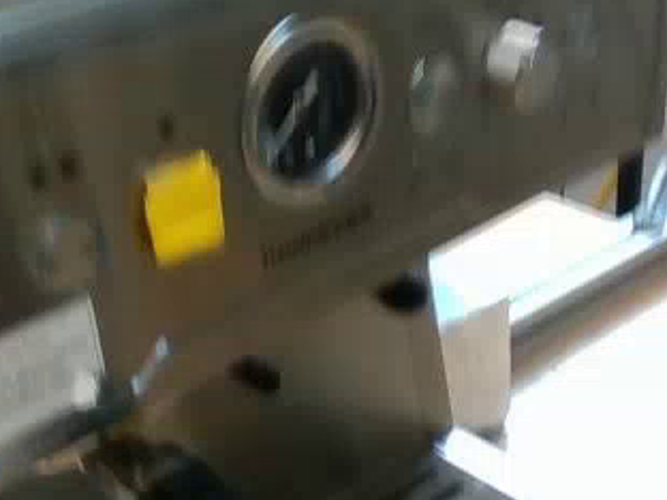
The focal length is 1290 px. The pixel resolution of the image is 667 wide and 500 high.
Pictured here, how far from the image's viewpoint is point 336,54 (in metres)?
0.325

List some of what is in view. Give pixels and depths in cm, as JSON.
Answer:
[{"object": "espresso machine", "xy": [37, 129], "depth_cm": 27.1}]

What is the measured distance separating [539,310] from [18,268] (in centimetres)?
50.3

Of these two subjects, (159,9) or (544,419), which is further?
(544,419)

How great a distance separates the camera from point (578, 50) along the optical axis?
38.6cm

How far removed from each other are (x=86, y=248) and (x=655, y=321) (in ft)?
1.785

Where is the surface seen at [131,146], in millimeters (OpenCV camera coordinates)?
(-45, -23, 290)

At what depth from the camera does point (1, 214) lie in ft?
0.887

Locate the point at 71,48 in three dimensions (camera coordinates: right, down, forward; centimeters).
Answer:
(-5.4, -4.2, 27.2)

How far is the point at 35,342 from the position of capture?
0.287 meters

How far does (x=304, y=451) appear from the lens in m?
0.523

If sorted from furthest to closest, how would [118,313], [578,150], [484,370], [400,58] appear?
[484,370] > [578,150] > [400,58] > [118,313]

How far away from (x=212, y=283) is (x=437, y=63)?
8.6cm

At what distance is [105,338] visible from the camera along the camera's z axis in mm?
302

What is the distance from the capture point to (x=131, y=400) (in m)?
0.314

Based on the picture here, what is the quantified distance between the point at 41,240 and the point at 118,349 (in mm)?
38

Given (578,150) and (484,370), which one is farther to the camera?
(484,370)

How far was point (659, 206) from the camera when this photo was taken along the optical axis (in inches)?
32.30
